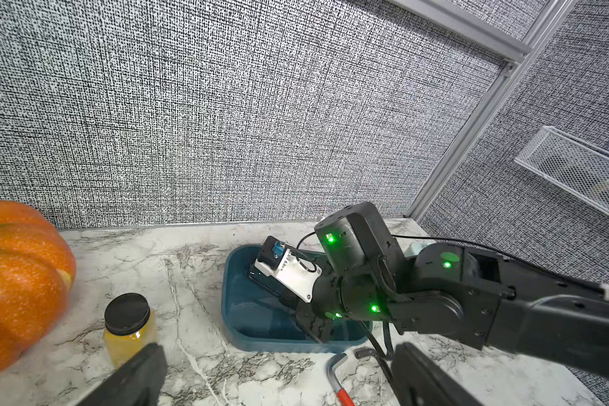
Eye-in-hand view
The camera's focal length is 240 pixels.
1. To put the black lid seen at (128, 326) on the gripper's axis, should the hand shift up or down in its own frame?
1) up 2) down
2
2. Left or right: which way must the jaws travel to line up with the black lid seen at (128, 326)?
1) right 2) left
2
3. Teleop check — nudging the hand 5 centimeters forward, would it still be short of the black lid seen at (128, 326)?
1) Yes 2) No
1
